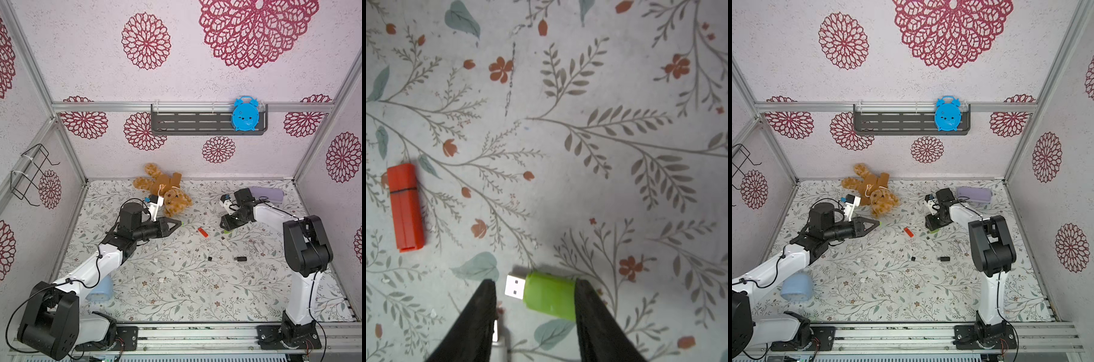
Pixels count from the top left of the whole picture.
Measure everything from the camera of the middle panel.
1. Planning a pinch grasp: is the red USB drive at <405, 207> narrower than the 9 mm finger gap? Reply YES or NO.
NO
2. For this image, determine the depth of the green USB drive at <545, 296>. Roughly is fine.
about 121 mm
